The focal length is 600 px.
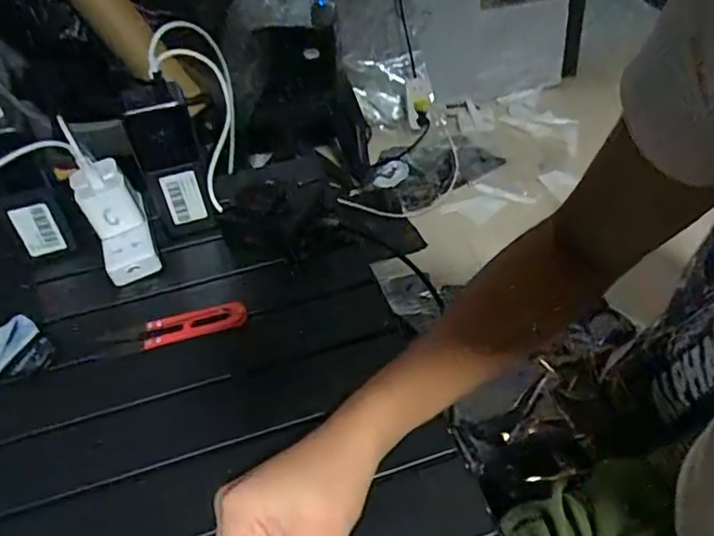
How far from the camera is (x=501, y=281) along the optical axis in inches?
14.84

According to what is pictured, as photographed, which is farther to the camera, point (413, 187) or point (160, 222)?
point (413, 187)

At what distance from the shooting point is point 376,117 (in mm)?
1531

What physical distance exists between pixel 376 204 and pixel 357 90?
0.369m

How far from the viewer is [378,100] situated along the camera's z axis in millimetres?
1517

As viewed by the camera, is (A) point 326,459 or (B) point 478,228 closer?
(A) point 326,459

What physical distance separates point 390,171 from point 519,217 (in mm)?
307

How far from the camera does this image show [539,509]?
0.442 meters

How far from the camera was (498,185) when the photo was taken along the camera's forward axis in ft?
4.406

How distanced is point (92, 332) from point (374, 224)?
766mm

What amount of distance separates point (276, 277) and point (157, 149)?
148 millimetres

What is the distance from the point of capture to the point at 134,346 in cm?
47.3

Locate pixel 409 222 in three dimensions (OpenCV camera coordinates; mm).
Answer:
(112, -96, 1259)

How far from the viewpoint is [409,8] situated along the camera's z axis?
1.361m

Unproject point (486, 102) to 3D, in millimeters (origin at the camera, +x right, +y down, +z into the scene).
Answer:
(349, -444, 1595)

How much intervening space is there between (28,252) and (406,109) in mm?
1100

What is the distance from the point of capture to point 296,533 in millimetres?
290

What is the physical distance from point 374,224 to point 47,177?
732 mm

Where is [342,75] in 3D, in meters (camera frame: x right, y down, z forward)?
(-0.032, -0.451, 1.418)

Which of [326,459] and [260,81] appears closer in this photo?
[326,459]

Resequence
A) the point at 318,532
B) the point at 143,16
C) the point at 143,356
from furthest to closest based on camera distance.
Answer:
1. the point at 143,16
2. the point at 143,356
3. the point at 318,532

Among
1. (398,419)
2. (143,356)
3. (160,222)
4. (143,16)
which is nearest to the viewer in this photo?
(398,419)

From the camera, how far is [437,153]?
1342 millimetres
